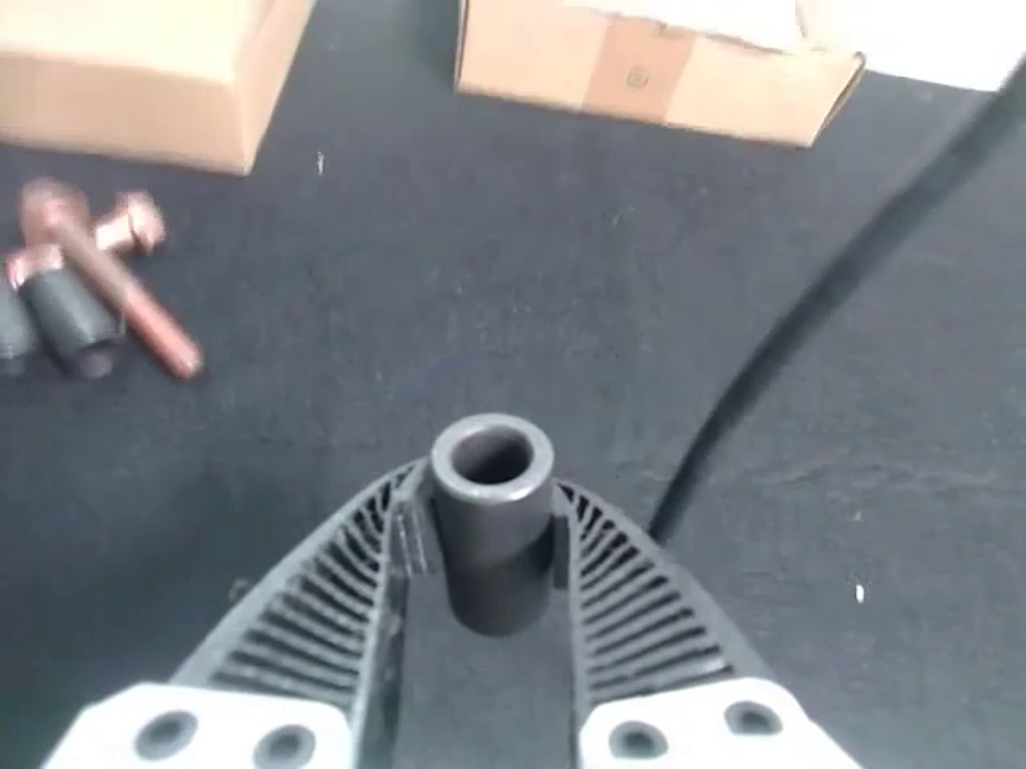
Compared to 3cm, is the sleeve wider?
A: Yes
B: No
B: No
